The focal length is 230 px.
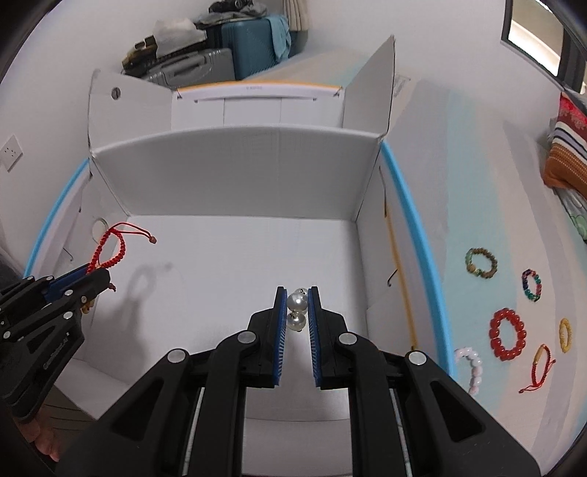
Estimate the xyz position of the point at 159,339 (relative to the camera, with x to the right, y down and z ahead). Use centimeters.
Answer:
(-14.0, 10.1, 17.9)

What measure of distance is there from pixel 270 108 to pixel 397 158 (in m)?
0.25

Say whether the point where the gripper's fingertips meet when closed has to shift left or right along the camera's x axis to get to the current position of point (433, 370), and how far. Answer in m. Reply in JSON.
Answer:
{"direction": "right", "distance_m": 0.042}

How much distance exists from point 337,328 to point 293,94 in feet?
1.32

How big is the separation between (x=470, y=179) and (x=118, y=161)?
591mm

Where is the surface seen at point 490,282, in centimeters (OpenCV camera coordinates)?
(25.8, 5.9, 22.0)

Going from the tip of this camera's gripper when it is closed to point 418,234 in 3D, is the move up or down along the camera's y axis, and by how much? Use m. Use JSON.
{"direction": "up", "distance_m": 0.039}

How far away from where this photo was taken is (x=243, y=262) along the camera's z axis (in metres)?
0.23

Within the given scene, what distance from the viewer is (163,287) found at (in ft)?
0.69

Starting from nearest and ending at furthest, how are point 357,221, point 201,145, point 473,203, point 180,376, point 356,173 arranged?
1. point 180,376
2. point 201,145
3. point 356,173
4. point 357,221
5. point 473,203

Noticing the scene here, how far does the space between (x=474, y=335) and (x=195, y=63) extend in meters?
0.96

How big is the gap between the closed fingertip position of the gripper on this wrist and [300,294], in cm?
1.1

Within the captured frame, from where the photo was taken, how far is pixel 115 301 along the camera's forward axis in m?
0.20

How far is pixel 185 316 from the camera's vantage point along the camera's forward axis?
19.6 centimetres

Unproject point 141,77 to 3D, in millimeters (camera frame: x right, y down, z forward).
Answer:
(-494, -504, 435)

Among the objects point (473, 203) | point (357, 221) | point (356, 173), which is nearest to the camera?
point (356, 173)

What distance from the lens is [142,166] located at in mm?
199

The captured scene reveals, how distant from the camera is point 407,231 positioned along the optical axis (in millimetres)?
133

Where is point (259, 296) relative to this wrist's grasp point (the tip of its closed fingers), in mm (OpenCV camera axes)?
(-40, 19, 84)

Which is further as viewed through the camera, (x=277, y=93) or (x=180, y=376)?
(x=277, y=93)

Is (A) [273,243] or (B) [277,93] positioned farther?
(B) [277,93]

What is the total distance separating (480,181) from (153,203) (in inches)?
23.63

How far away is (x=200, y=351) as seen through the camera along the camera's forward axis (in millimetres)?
179

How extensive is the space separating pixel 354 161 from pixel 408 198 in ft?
0.27

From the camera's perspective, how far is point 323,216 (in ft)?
0.87

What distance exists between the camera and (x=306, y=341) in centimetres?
19.0
